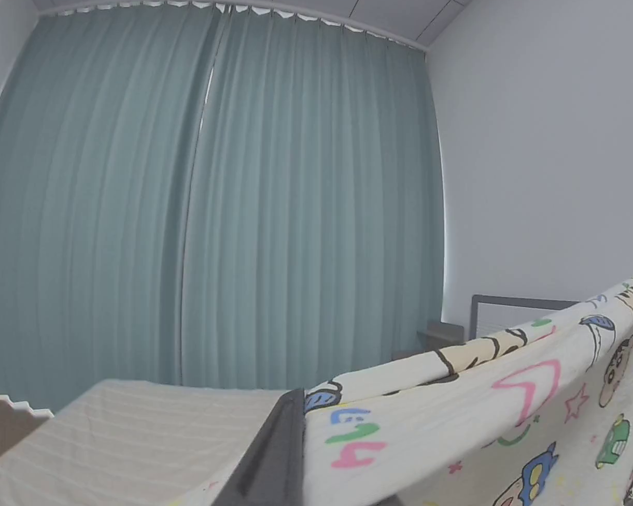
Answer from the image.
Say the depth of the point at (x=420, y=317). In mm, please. 1764 millimeters
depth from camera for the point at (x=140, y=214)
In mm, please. 1280 millimeters
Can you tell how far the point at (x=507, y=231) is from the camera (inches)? 50.5 inches
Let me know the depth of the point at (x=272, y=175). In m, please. 1.499 meters
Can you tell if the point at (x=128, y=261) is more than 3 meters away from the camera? no
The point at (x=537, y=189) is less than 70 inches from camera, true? yes
